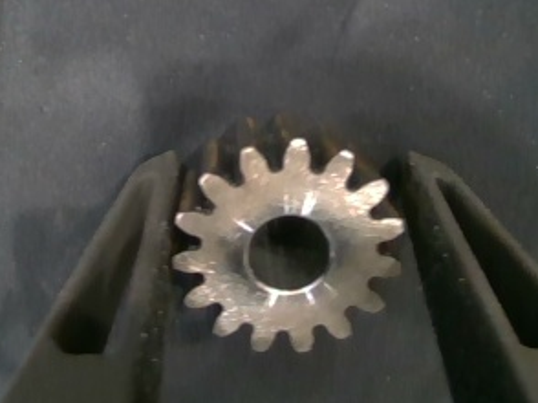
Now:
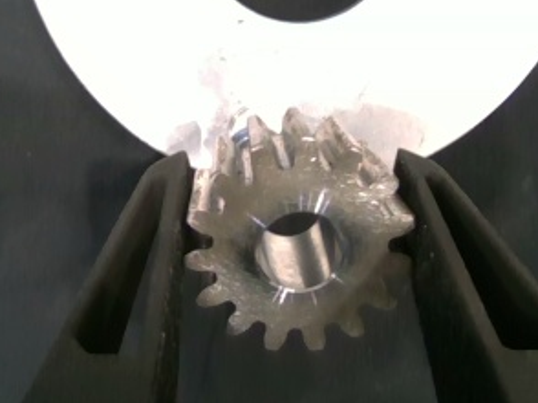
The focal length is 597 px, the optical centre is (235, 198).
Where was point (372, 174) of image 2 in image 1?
moved
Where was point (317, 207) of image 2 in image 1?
moved
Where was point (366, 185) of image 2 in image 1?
moved
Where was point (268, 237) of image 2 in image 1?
moved
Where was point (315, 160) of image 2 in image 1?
moved
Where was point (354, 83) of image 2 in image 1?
out of view
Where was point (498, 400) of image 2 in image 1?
on the gripper
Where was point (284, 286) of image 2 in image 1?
moved
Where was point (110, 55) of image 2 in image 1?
out of view
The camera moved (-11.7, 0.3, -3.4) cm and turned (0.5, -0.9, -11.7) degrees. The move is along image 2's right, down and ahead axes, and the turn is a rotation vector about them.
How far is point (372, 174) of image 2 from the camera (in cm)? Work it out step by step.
Same point in image 1: it moved, so can't triangulate
Depth by eye ≈ 10.3 cm
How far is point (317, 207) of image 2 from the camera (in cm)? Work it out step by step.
Same point in image 1: it moved, so can't triangulate
Depth by eye ≈ 10.3 cm
